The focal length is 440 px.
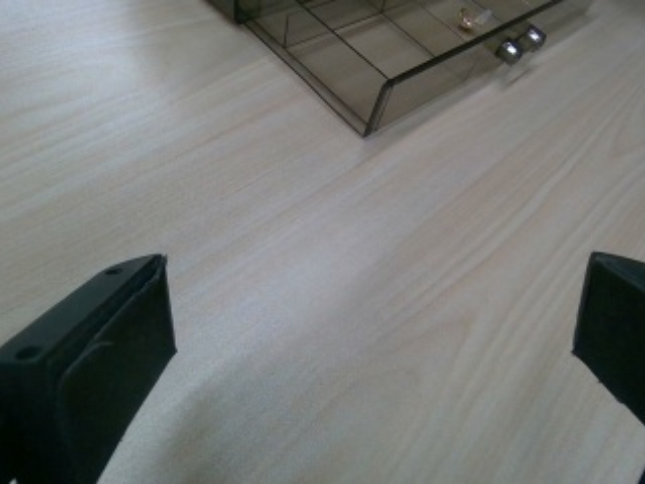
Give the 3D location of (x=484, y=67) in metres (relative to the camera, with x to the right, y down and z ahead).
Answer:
(0.089, -0.096, 0.238)

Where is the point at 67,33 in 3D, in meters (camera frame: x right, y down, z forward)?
(-0.115, -0.094, 0.198)

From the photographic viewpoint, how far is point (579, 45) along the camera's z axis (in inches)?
10.94

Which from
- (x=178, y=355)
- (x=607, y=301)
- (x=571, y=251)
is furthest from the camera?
(x=571, y=251)

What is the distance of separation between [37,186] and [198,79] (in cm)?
8.2

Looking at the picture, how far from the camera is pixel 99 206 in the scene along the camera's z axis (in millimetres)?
156

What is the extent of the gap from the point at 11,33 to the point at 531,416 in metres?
0.258

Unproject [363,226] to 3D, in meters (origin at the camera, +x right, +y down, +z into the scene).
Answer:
(0.016, -0.006, 0.172)

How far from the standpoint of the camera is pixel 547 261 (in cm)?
18.0

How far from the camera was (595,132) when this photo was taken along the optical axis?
232 millimetres

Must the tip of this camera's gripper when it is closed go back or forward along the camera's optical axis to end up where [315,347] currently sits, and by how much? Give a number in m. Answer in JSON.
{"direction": "forward", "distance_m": 0.030}

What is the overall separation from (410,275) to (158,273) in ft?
0.338

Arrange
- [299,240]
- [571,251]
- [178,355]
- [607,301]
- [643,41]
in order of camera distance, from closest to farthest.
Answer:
[607,301]
[178,355]
[299,240]
[571,251]
[643,41]

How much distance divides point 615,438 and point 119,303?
16.1 centimetres

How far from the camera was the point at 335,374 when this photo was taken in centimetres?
14.1

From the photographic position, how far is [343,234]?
169mm

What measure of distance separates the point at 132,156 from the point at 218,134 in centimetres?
3.5

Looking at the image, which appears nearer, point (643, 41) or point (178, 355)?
point (178, 355)

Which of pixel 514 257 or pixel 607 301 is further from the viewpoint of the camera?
pixel 514 257

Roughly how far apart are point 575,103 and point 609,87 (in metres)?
0.037

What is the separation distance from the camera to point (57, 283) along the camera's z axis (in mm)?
140

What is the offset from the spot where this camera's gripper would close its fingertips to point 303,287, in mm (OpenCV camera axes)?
(-18, 8, 41)

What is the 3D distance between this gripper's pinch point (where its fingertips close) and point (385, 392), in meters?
0.050

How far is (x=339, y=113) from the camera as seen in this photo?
0.666 ft

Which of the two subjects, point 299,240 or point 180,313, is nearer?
point 180,313

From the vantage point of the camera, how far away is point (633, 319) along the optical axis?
7.9 cm

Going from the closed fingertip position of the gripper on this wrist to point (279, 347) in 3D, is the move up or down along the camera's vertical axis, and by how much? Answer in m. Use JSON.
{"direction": "down", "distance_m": 0.027}
